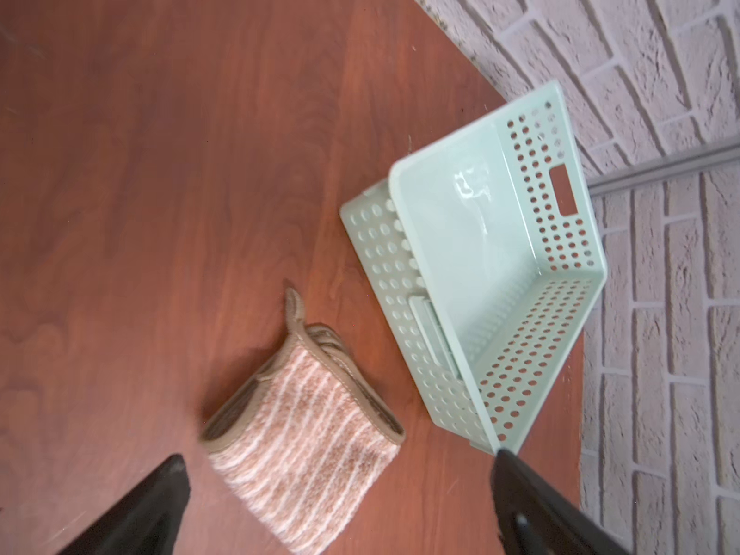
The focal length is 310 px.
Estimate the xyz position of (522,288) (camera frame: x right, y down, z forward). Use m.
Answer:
(0.216, 0.015, 0.465)

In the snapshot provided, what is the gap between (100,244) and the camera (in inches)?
6.73

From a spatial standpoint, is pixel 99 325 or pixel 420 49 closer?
pixel 99 325

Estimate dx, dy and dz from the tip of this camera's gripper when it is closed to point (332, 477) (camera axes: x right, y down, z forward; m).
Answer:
(-0.021, 0.091, 0.140)

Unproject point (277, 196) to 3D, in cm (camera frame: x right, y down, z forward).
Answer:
(-7.5, -6.1, 24.3)

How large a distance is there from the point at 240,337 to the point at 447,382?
18.2cm

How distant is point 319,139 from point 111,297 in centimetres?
19.3

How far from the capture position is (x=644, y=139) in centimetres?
58.8

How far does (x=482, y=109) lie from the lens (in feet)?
1.427

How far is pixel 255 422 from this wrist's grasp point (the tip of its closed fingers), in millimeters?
125

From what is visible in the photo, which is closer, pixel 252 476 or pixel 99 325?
pixel 99 325

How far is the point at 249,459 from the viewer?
191 mm

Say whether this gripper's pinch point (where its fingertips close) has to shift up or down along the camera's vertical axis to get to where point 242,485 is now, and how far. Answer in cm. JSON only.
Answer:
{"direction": "down", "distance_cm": 7.4}

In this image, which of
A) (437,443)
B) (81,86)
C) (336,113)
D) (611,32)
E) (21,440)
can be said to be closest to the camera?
(21,440)

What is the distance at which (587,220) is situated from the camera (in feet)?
1.370

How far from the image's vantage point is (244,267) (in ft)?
0.733

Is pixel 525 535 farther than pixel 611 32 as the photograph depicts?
No

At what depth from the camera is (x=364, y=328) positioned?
0.951 feet

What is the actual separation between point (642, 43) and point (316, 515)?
61.9 cm

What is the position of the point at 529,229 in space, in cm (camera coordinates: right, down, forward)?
(22.8, -6.5, 47.3)

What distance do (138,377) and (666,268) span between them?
805mm

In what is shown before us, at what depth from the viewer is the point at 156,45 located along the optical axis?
0.197m

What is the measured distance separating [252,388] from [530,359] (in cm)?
30.2

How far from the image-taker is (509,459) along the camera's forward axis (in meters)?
0.088

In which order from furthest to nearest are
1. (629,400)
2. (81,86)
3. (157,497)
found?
(629,400)
(81,86)
(157,497)

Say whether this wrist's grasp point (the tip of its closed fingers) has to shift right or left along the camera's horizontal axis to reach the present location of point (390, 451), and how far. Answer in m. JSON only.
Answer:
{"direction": "right", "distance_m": 0.023}

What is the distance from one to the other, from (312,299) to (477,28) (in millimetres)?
412
